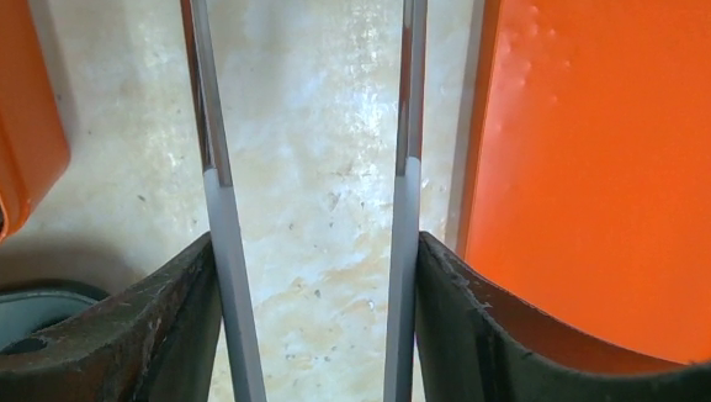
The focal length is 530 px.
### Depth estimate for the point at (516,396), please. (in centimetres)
6.9 centimetres

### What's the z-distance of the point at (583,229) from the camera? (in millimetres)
294 millimetres

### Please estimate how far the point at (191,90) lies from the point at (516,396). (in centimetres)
18.8 centimetres

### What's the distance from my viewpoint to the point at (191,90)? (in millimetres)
219 millimetres

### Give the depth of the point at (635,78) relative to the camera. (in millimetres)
262 millimetres

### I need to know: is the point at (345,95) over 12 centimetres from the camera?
Yes

